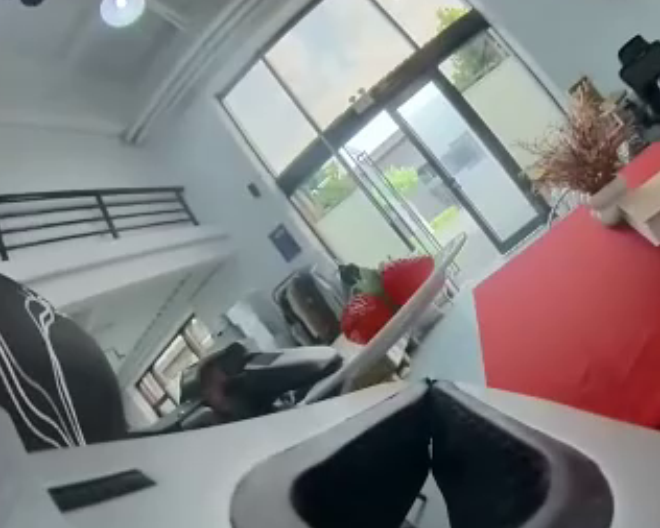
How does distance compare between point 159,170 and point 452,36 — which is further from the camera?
point 159,170

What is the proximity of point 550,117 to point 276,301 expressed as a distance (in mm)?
4042

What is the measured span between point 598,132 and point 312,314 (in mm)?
3528

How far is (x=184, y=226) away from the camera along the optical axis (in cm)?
459.2

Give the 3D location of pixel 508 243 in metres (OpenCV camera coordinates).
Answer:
(2.106, -0.228, 3.339)

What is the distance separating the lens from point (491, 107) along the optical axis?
3.09m

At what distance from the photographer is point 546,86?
2708 millimetres

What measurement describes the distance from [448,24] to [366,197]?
8.095 ft

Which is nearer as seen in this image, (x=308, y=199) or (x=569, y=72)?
(x=569, y=72)

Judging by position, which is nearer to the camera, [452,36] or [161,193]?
[452,36]

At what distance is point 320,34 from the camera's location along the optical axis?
375.6 cm

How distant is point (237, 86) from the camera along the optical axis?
4.40 metres

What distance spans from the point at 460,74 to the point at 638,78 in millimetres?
2061

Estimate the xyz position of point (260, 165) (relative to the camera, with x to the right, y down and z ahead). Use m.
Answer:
(-0.980, -1.297, 4.291)

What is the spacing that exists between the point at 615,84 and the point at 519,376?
12.893ft

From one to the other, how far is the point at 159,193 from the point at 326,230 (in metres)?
2.51

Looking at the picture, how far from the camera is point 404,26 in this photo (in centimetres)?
330.0

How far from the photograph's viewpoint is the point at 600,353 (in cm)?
26.8

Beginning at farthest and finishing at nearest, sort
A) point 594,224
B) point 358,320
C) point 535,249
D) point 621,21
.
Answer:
1. point 621,21
2. point 535,249
3. point 594,224
4. point 358,320

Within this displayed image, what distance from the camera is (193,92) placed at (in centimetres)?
454.4

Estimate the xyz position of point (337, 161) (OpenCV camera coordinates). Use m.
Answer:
(0.057, -1.313, 4.013)

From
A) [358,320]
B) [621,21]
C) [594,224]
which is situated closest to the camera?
[358,320]

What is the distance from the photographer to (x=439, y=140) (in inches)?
135.87
